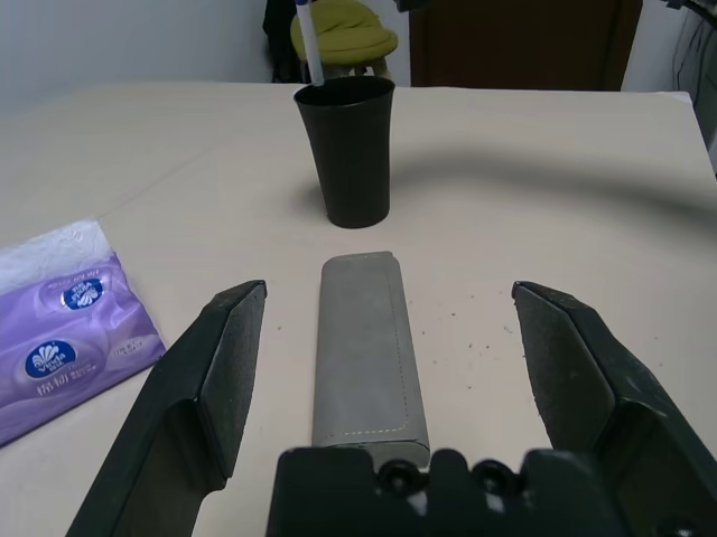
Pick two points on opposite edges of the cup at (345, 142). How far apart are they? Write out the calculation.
Actual size ≈ 13.1 cm
Opposite edges: (345, 77), (345, 227)
Size in the image = 227 - 77 = 150 px
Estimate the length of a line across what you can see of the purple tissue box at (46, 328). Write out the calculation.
Actual size ≈ 7.7 cm
Opposite edges: (25, 288), (85, 399)
Size in the image = √((85 - 25)² + (399 - 288)²) = 126 px
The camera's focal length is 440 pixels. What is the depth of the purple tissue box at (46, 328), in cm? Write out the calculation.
Depth = focal length × actual size / size in the image = 440 × 7.7 / 126 = 26.9 cm
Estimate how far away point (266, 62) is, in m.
2.363
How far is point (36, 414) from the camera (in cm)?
26.0
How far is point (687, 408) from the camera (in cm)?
22.7
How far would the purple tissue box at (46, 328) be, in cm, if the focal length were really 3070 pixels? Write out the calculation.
Depth = focal length × actual size / size in the image = 3070 × 7.7 / 126 = 187.6 cm
